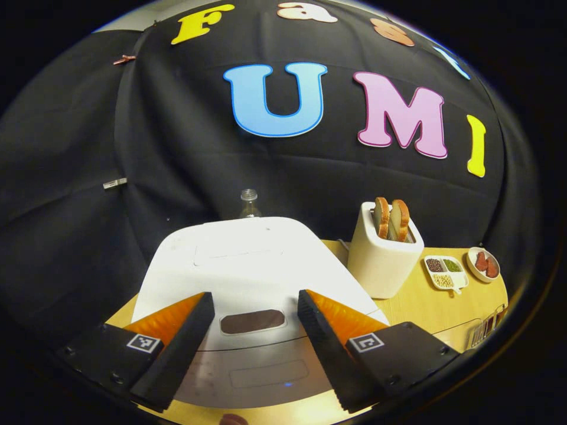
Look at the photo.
Depth of the surface at (141, 330) from the viewer?
Answer:
2.5 in
Say the depth of the white toaster at (383, 260).
Answer:
12.1 in
From where this photo was taken, how far away is the surface at (191, 169)?
Answer:
23.0 in
